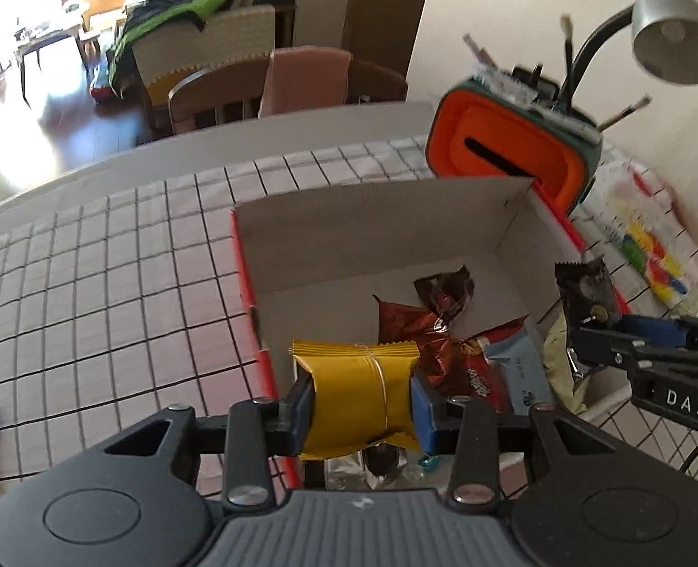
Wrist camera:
- What's the range from the camera to the checked tablecloth at (109, 277)? A rough figure will do. Reply in plain English.
- About 13 inches from the camera.
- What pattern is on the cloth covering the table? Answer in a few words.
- Dark grid lines on white
- So how far away from us is the dark red foil bag at (412, 328) in this picture? A rough figure will do. Reply in plain English.
- I'd say 11 inches.
- does the camera sit more than 30 inches from pixel (477, 259)
Answer yes or no.
- No
- Order pixel (382, 454) and the gold packet at (361, 395) by distance to the camera: which is closest? Reply in plain English.
- The gold packet at (361, 395), it seems.
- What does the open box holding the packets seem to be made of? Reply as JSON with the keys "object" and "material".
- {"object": "open box", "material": "cardboard"}
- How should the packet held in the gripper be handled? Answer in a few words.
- Grip gently, without crushing it
